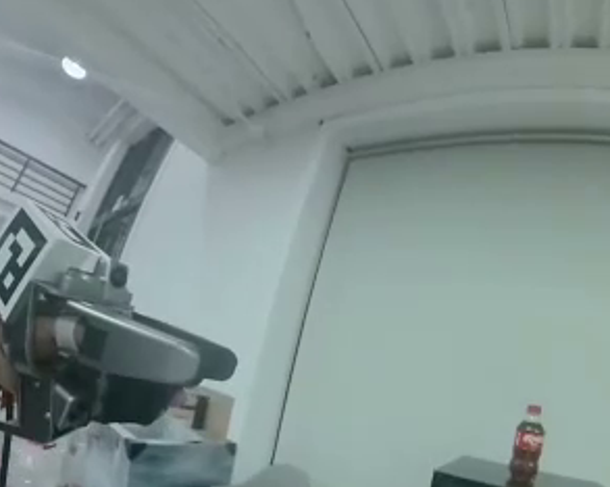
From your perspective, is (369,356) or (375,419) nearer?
(375,419)

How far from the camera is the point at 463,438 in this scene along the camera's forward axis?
2.990 feet

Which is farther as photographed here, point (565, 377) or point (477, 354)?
point (477, 354)

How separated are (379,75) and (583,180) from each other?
1244 mm

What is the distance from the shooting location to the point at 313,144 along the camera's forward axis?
78.58 inches

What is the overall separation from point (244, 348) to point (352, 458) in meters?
0.747

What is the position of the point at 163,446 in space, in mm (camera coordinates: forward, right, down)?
(1013, -574, 701)

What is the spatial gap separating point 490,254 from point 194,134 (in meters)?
2.243

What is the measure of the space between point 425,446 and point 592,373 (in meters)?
0.712

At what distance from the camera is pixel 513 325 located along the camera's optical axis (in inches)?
39.86

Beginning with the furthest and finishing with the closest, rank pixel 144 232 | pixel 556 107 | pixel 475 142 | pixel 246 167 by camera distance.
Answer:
pixel 144 232, pixel 246 167, pixel 475 142, pixel 556 107

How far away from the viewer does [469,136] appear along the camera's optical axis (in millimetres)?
1565

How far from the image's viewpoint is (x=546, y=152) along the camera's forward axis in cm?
129.0

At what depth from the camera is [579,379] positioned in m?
0.762

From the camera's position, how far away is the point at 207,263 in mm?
2108

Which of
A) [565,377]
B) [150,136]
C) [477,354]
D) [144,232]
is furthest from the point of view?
[150,136]

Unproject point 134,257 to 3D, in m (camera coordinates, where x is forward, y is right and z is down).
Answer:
(3.077, -1.643, 0.058)

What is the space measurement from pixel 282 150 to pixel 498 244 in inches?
58.52

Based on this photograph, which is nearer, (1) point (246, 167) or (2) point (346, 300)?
(2) point (346, 300)

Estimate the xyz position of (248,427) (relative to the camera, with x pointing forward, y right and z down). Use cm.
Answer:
(132.9, -30.3, 83.1)

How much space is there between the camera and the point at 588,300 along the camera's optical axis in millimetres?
879

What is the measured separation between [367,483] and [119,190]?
20.787 feet

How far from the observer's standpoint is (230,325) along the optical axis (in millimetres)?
1674
